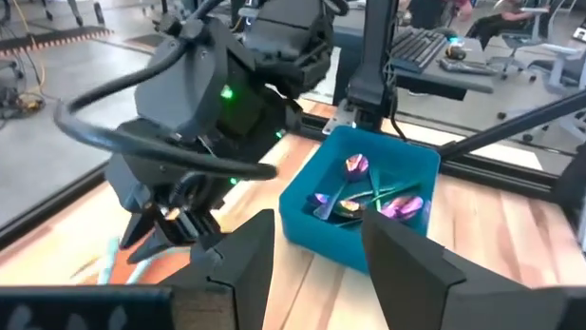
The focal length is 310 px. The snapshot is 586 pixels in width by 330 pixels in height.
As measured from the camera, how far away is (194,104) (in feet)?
0.619

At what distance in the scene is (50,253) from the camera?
0.375 m

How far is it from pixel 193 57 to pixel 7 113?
291.6cm

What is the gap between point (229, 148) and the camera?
24.8 centimetres

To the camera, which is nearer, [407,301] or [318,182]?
[407,301]

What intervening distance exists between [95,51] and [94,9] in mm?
1446

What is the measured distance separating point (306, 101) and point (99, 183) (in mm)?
490

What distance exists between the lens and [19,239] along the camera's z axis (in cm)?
38.8

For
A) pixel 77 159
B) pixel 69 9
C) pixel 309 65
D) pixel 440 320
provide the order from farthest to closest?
pixel 69 9, pixel 77 159, pixel 309 65, pixel 440 320

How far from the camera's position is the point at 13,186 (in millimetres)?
1648

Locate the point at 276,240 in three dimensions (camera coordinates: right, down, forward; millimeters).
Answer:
(-23, 104, 426)

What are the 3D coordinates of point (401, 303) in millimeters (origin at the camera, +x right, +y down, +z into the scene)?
(27, 35, 77)

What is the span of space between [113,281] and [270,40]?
0.322 metres

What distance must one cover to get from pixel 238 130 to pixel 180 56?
0.066 meters

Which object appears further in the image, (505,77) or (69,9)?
(69,9)

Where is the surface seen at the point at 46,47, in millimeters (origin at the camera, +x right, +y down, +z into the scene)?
(-2715, -1295, 3339)

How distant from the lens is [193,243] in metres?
0.257

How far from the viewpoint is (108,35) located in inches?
150.94

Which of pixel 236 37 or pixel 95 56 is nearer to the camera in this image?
pixel 236 37

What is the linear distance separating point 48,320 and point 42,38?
463.4 centimetres

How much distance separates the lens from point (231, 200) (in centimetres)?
48.4

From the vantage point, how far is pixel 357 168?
0.535 m

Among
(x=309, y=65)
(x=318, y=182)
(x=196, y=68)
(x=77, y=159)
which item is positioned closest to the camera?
(x=196, y=68)
